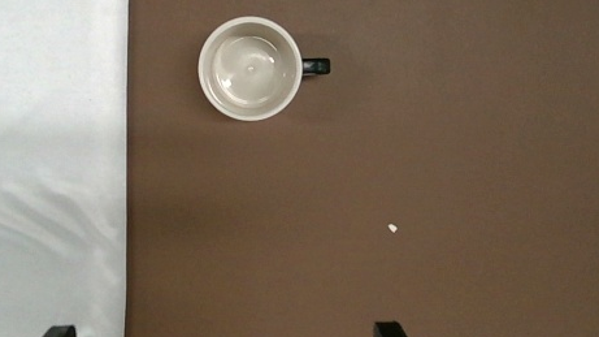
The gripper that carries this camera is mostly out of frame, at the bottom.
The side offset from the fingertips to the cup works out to 0.6 cm right.
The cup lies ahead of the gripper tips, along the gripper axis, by 38.1 cm.
